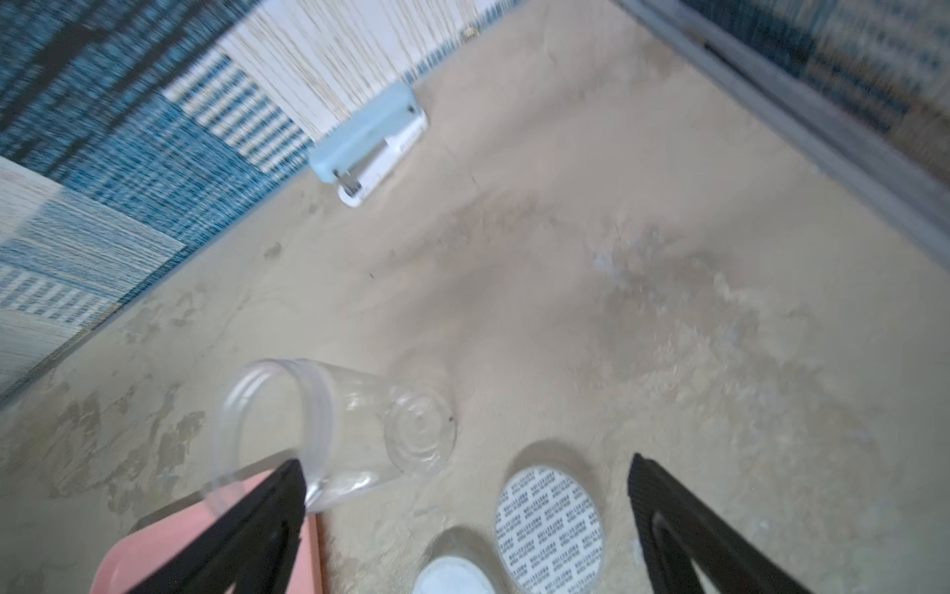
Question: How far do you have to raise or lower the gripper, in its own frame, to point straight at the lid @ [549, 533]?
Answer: 8.9 cm down

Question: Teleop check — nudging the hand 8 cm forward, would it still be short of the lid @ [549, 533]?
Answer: no

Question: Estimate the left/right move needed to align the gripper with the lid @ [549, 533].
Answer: 4.0 cm right

